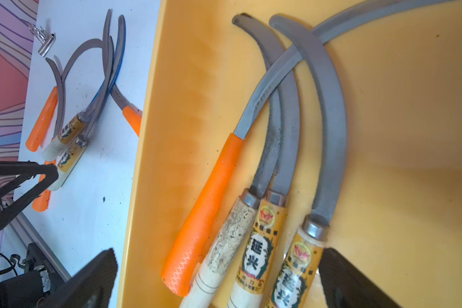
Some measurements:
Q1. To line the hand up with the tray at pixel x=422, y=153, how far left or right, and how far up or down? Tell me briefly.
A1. Go 12.7 centimetres to the right and 1.9 centimetres up.

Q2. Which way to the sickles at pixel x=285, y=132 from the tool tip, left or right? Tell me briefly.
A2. Pretty sure it's right.

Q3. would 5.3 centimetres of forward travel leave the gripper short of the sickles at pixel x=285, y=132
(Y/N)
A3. Y

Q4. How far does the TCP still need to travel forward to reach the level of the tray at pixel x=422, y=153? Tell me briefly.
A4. Roughly 5.7 centimetres.

